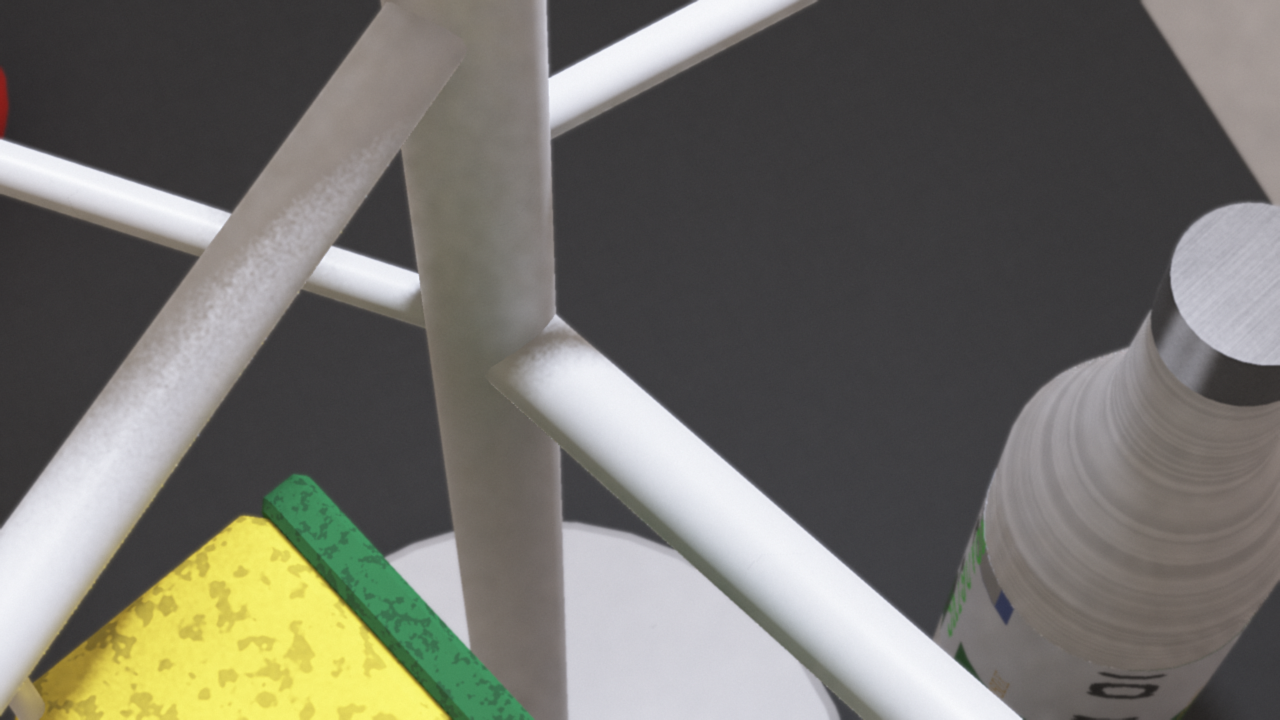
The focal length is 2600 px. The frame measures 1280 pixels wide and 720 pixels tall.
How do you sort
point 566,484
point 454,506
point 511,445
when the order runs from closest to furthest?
1. point 511,445
2. point 454,506
3. point 566,484

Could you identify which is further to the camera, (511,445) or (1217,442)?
(1217,442)

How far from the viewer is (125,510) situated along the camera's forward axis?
0.247 meters

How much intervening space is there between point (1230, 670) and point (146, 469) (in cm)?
44.5

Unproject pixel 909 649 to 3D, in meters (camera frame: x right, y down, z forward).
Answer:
(0.033, 0.035, 0.318)

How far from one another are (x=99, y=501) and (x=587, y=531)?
0.400m

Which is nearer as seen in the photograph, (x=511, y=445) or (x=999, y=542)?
(x=511, y=445)

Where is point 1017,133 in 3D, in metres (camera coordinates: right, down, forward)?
(0.103, -0.062, 0.707)

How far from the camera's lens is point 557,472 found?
15.79 inches

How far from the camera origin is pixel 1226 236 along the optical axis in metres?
0.434

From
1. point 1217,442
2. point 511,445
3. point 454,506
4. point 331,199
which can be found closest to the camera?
point 331,199

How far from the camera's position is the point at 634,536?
0.644 meters

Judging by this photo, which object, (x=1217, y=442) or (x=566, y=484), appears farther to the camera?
(x=566, y=484)

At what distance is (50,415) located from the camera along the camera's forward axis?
0.668 metres

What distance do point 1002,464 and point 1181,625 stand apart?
4.7cm

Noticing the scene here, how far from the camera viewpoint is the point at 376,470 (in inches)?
26.09

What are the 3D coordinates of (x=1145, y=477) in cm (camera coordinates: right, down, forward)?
(9.2, 2.1, 47.4)

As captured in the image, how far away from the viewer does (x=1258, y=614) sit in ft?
2.134

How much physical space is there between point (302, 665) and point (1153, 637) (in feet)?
0.905

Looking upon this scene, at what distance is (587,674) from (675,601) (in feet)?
0.093

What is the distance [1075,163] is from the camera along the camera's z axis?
2.307 ft

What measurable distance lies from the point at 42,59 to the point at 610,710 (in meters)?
0.245

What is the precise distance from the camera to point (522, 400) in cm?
34.8
